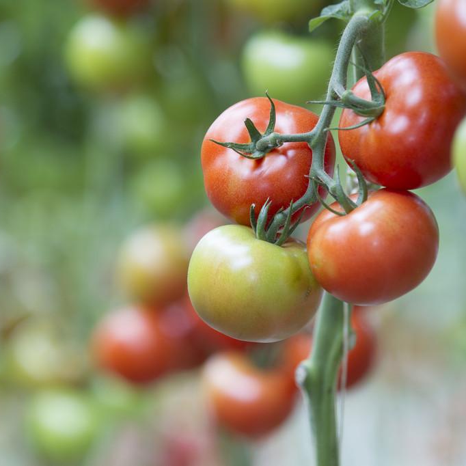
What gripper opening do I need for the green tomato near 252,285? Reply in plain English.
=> Width-wise, the green tomato near 252,285 comes in at 2.8 in.
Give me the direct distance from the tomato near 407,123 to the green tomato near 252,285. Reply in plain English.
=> The tomato near 407,123 and the green tomato near 252,285 are 4.5 in apart.
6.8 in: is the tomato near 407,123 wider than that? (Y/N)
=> N
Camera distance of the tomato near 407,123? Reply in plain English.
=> The distance between the camera and the tomato near 407,123 comes out to 21.3 in.
